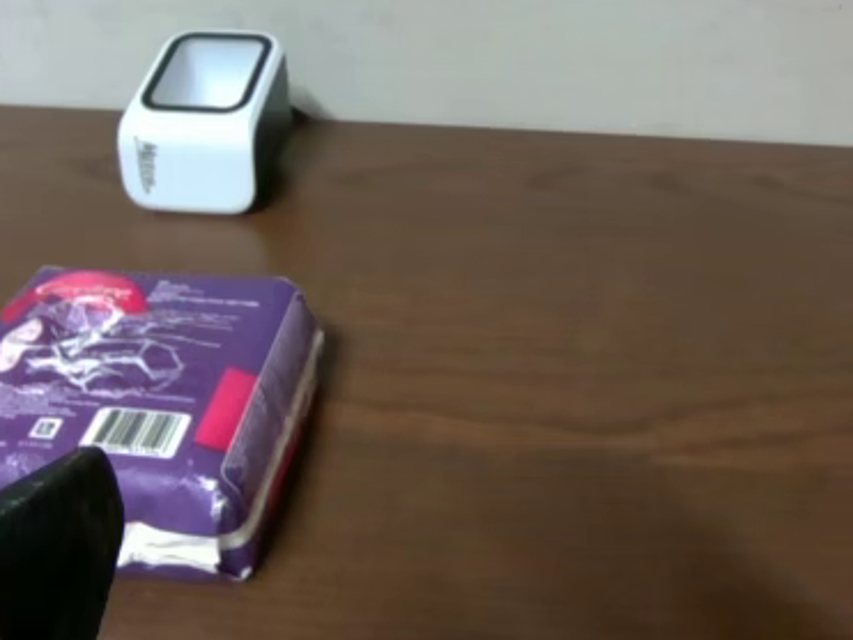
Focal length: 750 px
Query: Looking down the gripper's axis, how far ahead of the tips is the barcode seen at 139,433?
[a] 12.1 centimetres [b] 4.7 centimetres [c] 2.9 centimetres [d] 7.5 centimetres
Result: [a]
Query: Looking down the gripper's axis, how far ahead of the tips is the purple pack seen at 150,367?
[a] 8.5 centimetres [b] 15.1 centimetres
Result: [b]
Query: Lateral offset, tool tip to the purple pack seen at 150,367?
[a] left 12.0 centimetres [b] right 12.0 centimetres
Result: [a]
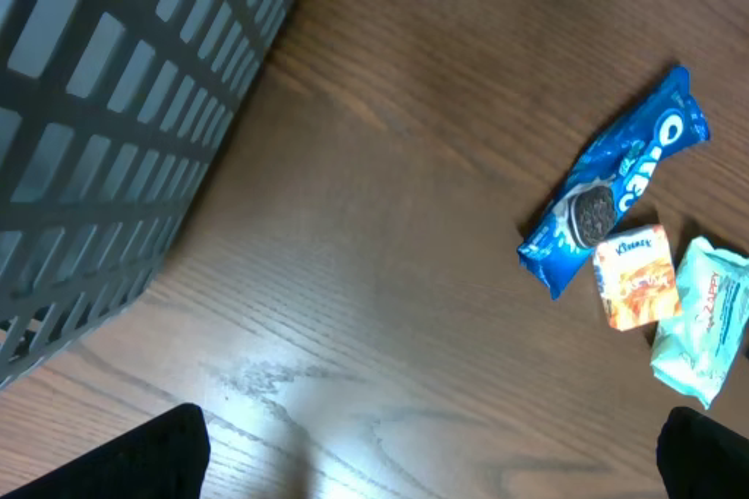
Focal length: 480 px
Query: Looking down the gripper's axis, how far ahead of the tips is the packet seen at 663,126?
[a] 27.7 centimetres [b] 39.1 centimetres
Result: [a]
Query: Lateral offset, tool tip to the packet seen at 663,126?
[a] left 16.7 centimetres [b] right 16.7 centimetres
Result: [b]
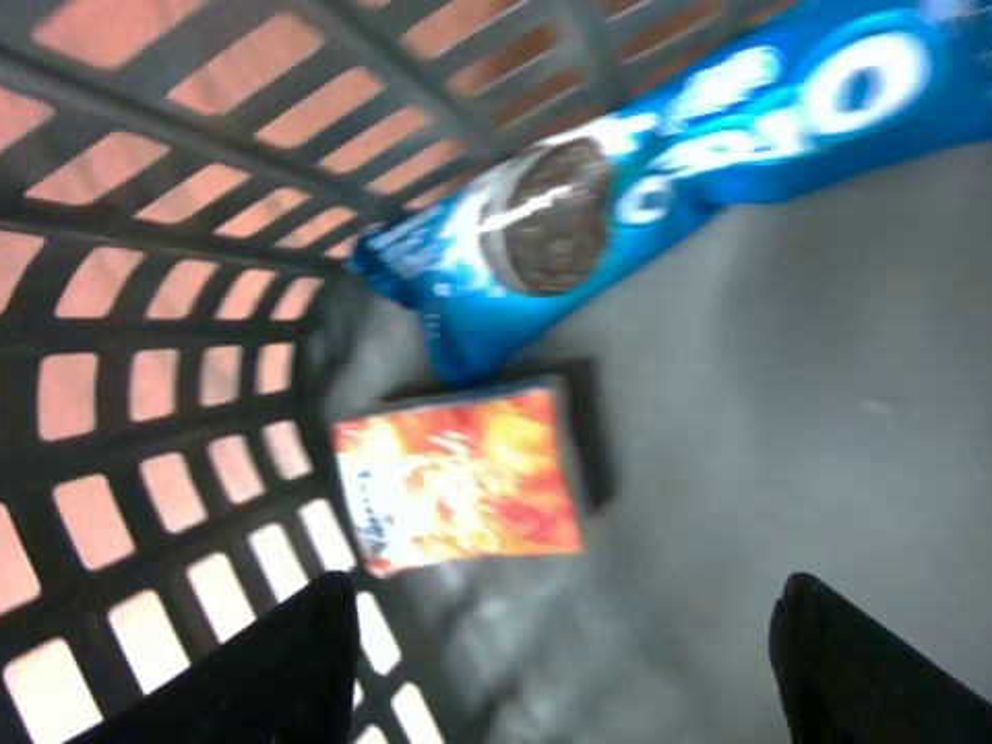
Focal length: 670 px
Query: Looking down the gripper's axis, how far ahead of the tips is the Oreo pack seen at 866,83?
[a] 11.3 centimetres [b] 6.5 centimetres
Result: [a]
Query: Lateral offset, tool tip to the packet seen at 457,466?
[a] right 3.1 centimetres [b] left 3.1 centimetres
Result: [b]
